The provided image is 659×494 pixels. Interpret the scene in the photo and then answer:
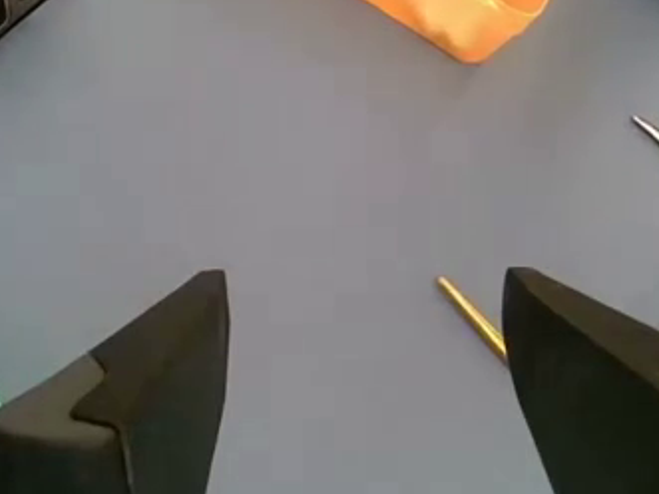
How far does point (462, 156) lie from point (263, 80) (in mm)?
141

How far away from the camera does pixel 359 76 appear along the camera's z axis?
0.428 metres

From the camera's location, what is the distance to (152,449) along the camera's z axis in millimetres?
69

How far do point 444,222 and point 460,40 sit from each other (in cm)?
13.6

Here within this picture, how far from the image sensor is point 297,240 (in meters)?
0.371

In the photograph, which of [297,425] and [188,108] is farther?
[188,108]

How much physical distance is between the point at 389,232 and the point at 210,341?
0.308 meters

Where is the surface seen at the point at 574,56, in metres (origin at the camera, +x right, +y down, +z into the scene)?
(0.191, -0.149, 0.499)

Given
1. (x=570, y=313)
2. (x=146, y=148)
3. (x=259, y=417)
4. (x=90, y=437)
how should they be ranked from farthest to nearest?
(x=146, y=148) > (x=259, y=417) > (x=570, y=313) > (x=90, y=437)

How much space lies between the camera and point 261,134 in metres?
0.389

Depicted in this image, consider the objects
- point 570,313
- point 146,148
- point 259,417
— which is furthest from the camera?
point 146,148

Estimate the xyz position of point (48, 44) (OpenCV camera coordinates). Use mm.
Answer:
(-168, -121, 367)

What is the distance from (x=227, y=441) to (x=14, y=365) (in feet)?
0.356

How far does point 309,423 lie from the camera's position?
0.335 m

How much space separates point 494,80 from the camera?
18.28 inches

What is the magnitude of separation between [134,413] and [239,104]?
34.6 centimetres

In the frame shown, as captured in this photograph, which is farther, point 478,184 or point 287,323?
point 478,184

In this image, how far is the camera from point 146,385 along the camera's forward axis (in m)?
0.068

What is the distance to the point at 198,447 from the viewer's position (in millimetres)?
87

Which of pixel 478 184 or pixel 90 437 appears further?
pixel 478 184

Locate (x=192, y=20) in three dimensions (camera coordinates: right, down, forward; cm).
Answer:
(-9.0, -14.7, 40.4)

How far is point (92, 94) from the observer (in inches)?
14.34

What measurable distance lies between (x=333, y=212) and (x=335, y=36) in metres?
0.134
